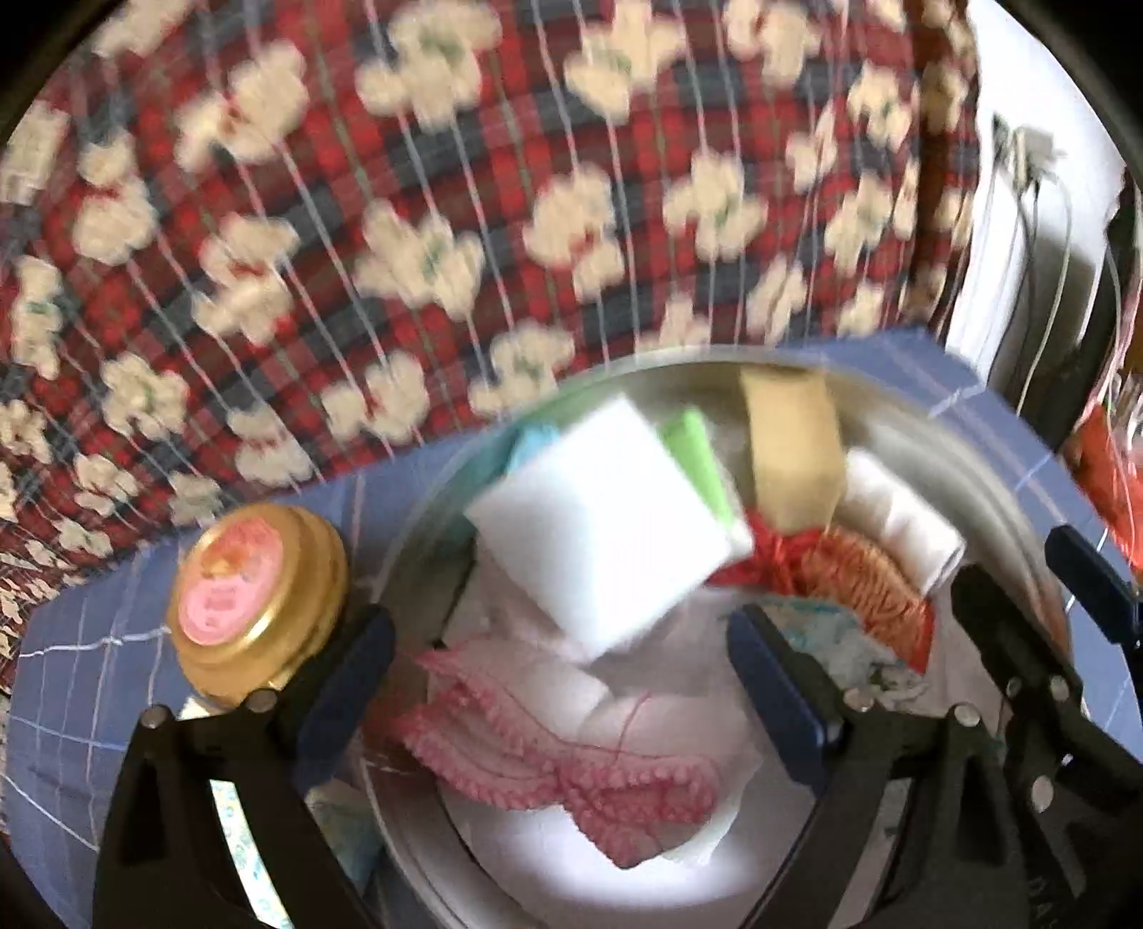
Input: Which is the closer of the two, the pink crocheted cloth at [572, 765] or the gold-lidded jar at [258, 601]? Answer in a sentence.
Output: Between the pink crocheted cloth at [572, 765] and the gold-lidded jar at [258, 601], the one more in the foreground is the pink crocheted cloth.
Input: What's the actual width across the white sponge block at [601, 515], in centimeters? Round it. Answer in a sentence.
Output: A grasp on the white sponge block at [601, 515] requires a jaw opening of about 6 cm.
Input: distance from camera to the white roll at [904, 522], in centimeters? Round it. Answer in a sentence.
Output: In camera coordinates, the white roll at [904, 522] has a depth of 15 cm.
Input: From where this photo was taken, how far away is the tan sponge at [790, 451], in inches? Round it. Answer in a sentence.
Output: In camera coordinates, the tan sponge at [790, 451] has a depth of 6 in.
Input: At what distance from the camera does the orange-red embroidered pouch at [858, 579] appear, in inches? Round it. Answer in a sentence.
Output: From the lens, the orange-red embroidered pouch at [858, 579] is about 5 in away.
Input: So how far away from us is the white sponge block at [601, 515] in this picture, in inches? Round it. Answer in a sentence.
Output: The camera is separated from the white sponge block at [601, 515] by 5 in.
